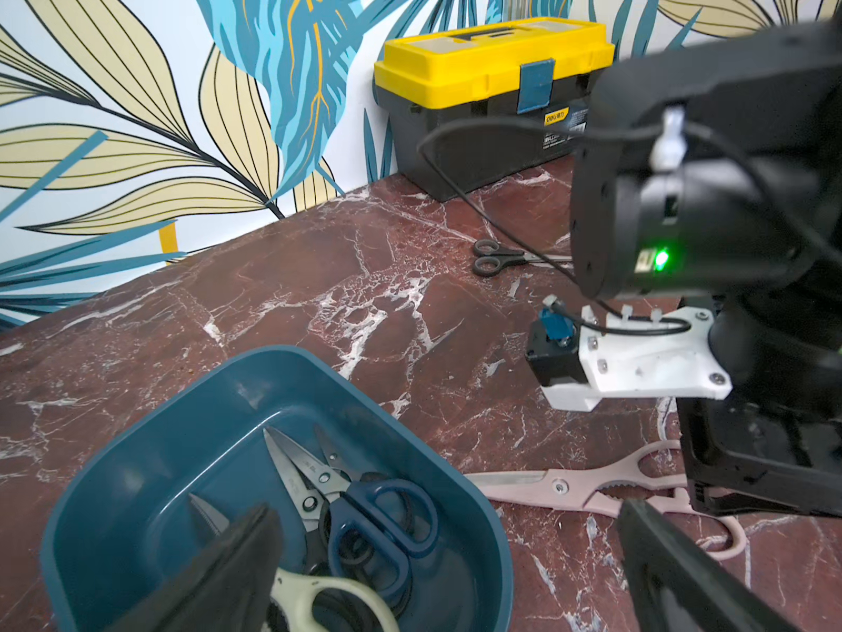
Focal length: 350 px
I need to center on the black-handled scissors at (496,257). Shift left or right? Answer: right
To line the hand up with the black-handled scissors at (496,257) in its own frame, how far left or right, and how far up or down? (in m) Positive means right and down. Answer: 0.061, 0.053
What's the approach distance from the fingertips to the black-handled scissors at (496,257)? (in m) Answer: 0.362
